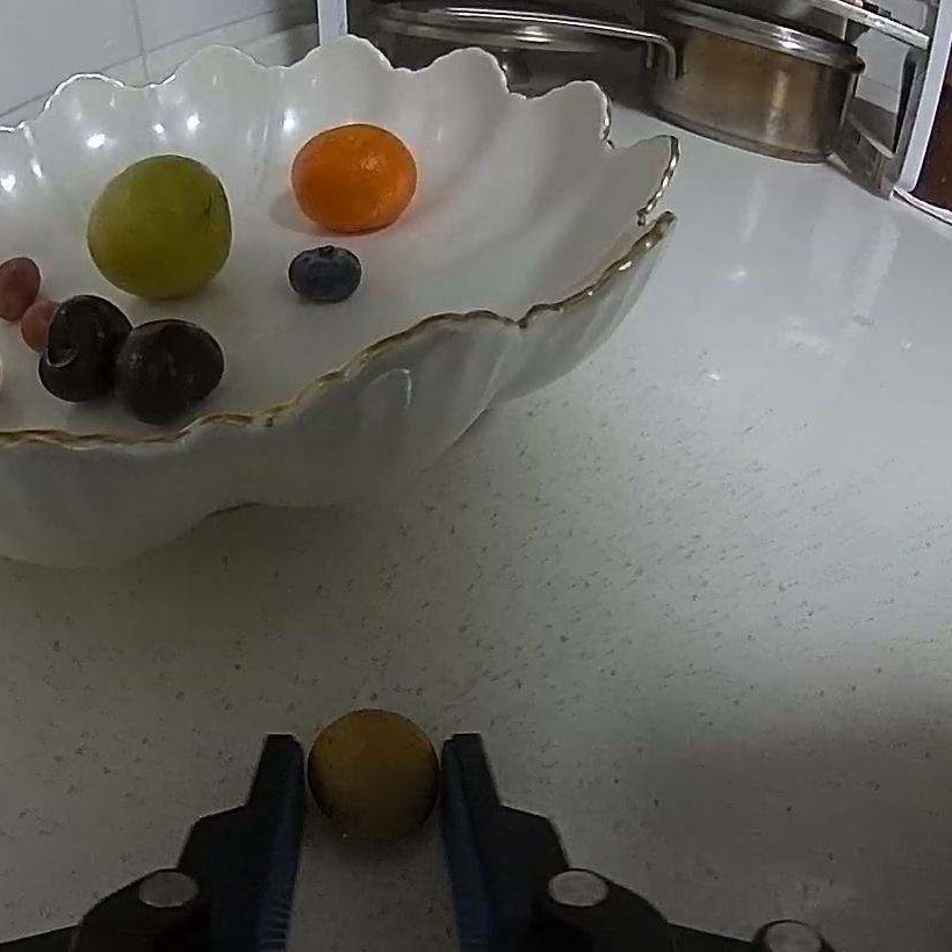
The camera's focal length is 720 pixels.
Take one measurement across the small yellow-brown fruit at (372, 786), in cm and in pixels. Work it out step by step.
True size ≈ 2.4 cm
Edge pixels: (372, 708), (372, 848)
Apparent size = 848 − 708 = 140 px
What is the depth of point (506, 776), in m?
0.13
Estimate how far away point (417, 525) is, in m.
0.17
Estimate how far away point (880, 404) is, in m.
0.19
